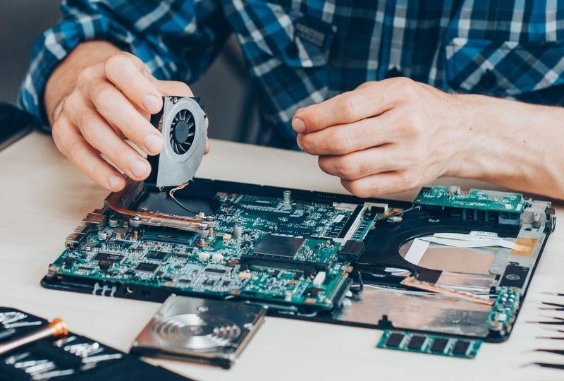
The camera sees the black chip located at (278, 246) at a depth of 937 mm.
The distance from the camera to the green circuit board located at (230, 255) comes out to 933 mm.
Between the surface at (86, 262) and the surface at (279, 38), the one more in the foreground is the surface at (86, 262).
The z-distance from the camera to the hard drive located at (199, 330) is 842 mm.
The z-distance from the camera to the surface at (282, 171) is 1155 mm.
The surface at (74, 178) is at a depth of 1149 mm.
